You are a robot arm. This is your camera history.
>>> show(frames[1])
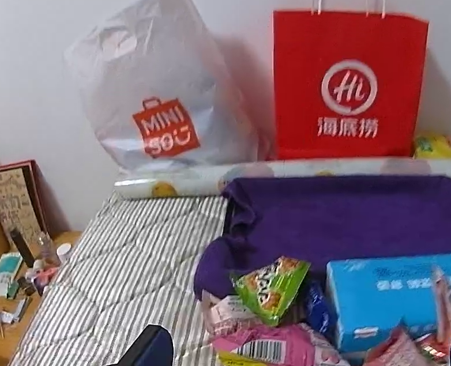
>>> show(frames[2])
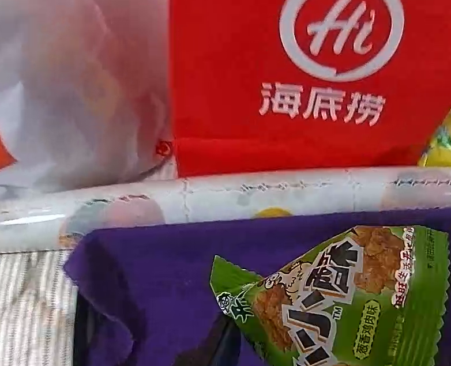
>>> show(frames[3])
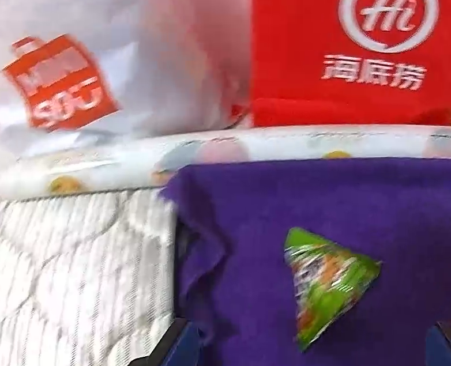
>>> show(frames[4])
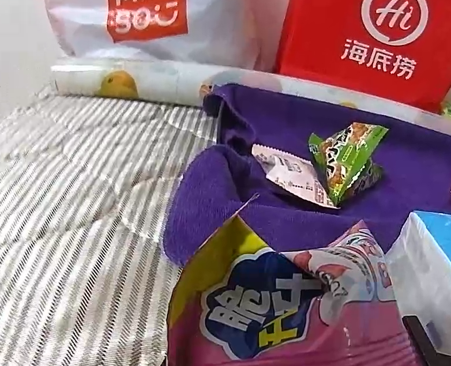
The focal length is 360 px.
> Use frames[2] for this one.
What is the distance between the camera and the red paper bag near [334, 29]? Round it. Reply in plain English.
About 21 cm.
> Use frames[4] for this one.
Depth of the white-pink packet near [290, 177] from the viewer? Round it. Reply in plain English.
24 cm.
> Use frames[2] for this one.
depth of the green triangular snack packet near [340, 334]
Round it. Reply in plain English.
That's 8 cm.
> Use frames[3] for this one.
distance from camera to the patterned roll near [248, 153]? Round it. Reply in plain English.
Estimated at 30 cm.
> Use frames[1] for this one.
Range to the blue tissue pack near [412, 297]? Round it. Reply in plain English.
About 25 cm.
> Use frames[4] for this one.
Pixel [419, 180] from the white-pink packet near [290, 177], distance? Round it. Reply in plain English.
It's about 16 cm.
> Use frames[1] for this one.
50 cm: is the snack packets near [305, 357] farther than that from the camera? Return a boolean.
False
